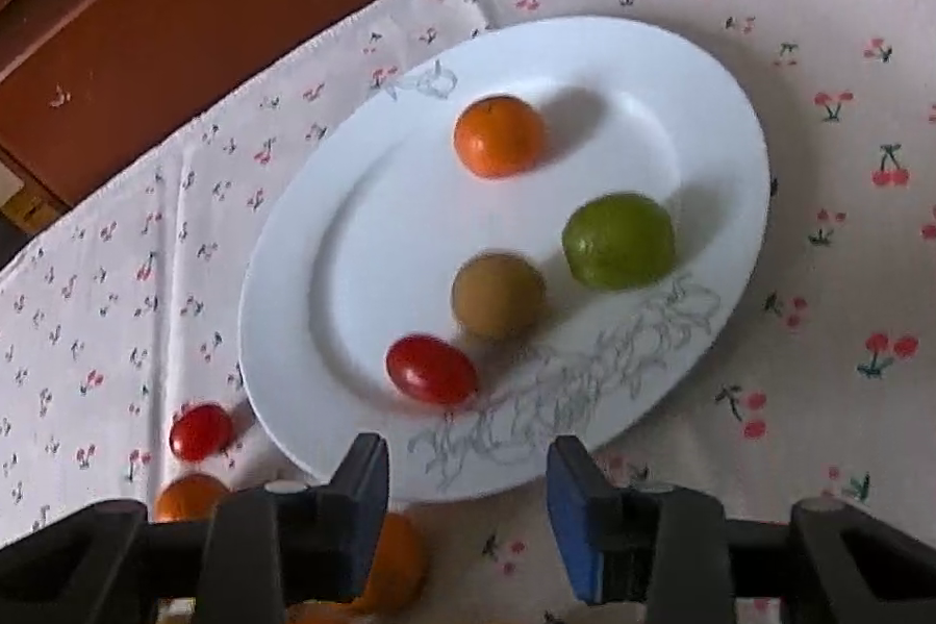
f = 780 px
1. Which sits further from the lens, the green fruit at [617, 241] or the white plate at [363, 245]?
Probably the white plate.
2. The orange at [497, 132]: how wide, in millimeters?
Approximately 33 mm.
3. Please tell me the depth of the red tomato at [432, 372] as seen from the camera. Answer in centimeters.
It's roughly 23.2 cm from the lens.
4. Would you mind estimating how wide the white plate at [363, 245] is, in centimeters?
It's about 19.9 cm across.
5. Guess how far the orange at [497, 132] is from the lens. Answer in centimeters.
27.3 cm.
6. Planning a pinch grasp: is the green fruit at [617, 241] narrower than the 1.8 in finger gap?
yep
